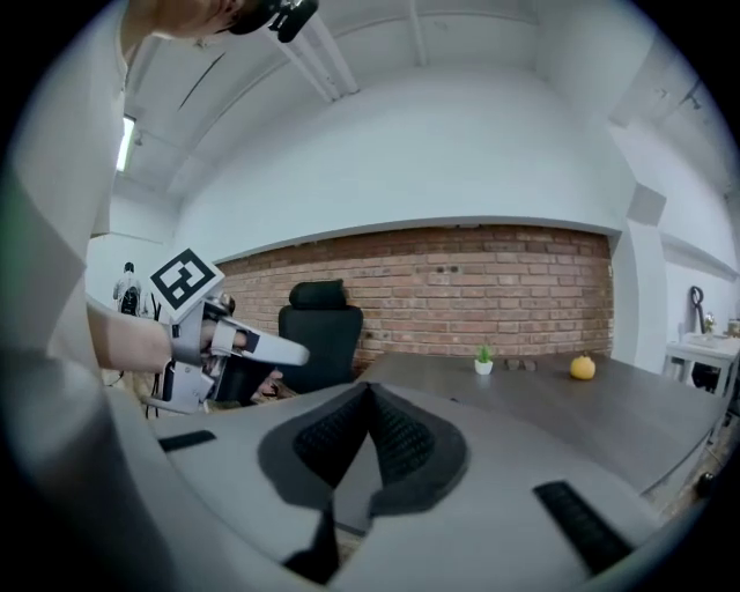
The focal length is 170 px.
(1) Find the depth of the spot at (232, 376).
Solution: 15.6 cm.
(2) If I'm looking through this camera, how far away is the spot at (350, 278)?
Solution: 101.4 cm.
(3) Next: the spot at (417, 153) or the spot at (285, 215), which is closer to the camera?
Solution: The spot at (417, 153).
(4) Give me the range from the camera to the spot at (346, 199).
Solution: 89.8 cm.
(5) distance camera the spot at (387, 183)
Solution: 82.5 cm.
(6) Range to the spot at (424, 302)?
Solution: 87.6 cm.
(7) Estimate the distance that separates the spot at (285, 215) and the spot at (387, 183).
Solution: 71.3 cm.
